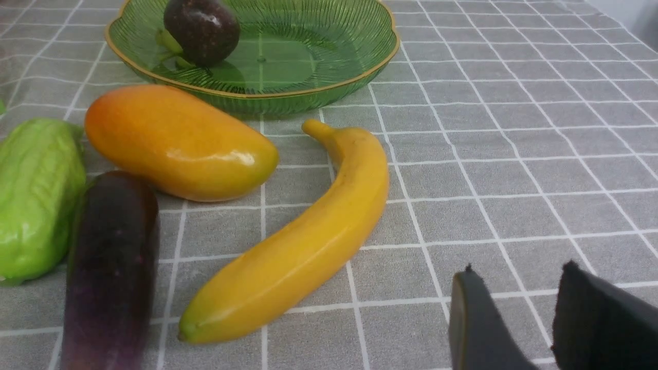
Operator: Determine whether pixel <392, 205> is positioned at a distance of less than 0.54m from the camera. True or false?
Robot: True
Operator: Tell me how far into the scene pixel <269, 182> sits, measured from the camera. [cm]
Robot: 32
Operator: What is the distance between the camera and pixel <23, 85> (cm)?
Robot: 38
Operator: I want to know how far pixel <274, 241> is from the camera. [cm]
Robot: 23
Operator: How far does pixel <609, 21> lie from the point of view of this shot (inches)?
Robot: 22
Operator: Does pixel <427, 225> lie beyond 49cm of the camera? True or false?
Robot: False
